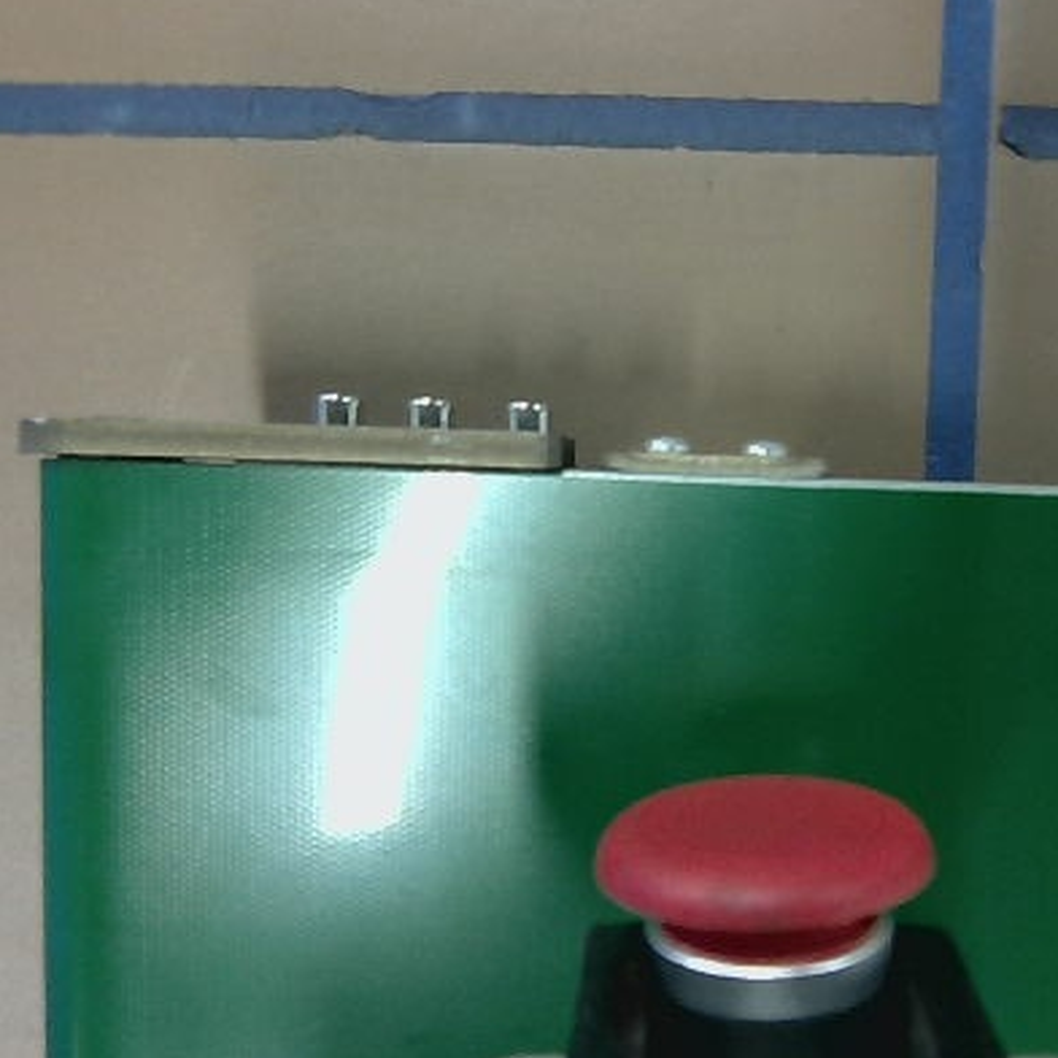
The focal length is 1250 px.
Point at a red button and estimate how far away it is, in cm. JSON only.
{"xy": [757, 870], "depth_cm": 13.6}
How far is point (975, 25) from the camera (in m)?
0.245
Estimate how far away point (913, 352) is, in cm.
25.0
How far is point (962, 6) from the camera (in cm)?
24.5
